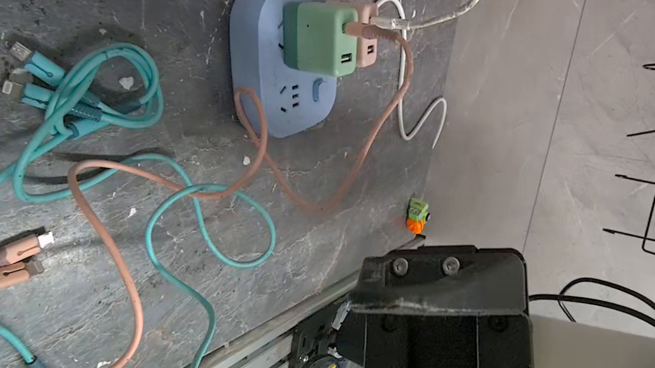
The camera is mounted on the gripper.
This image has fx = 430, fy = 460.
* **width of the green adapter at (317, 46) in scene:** 0.050 m
